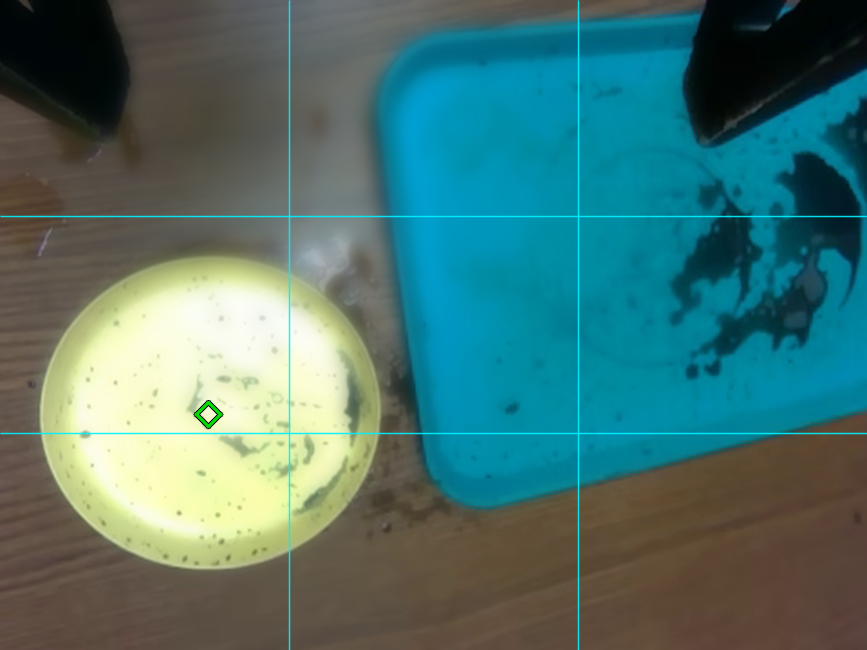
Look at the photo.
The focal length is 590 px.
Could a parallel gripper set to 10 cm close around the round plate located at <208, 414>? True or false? False
